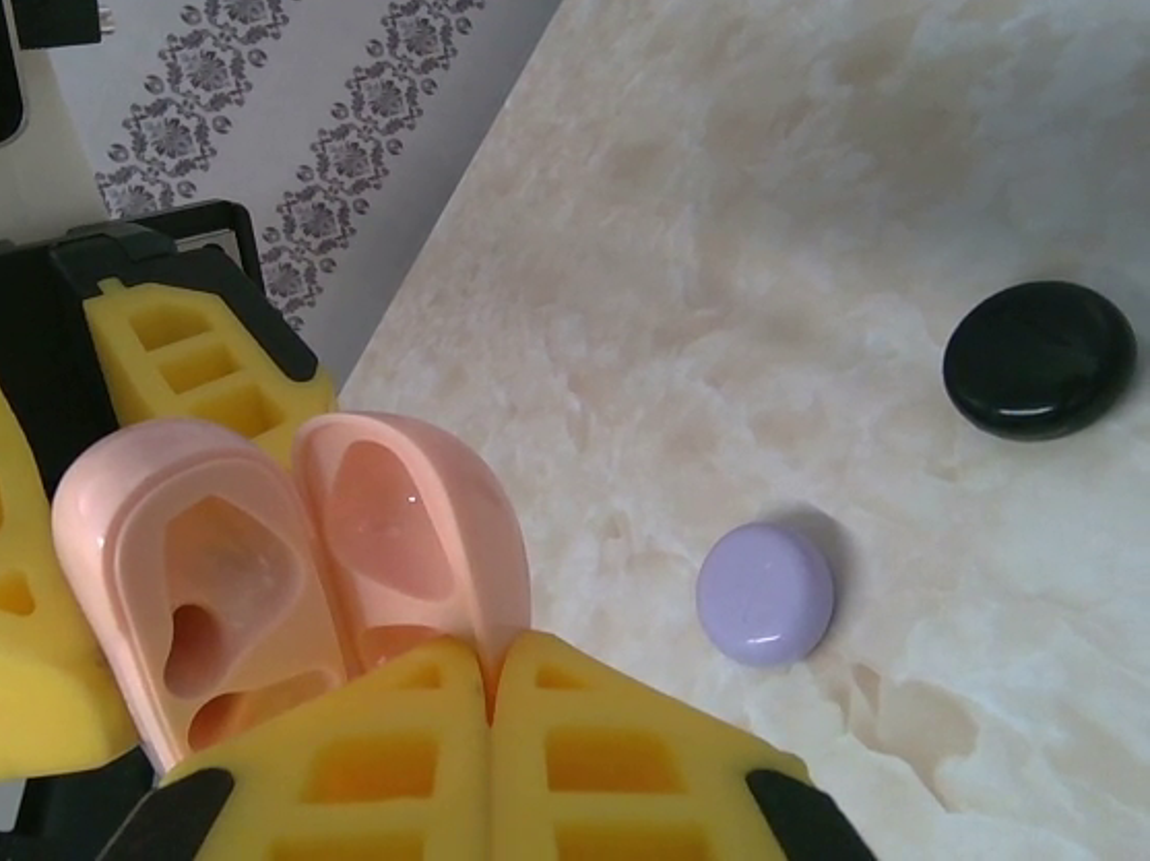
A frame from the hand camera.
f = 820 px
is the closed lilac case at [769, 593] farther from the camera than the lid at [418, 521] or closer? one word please farther
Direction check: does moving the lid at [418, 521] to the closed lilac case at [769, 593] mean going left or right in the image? right
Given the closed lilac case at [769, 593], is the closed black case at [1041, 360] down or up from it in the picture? up
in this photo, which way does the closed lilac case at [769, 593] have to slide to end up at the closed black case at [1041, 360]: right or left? right
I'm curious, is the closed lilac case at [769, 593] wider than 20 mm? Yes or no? yes
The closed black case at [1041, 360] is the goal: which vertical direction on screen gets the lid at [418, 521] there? up
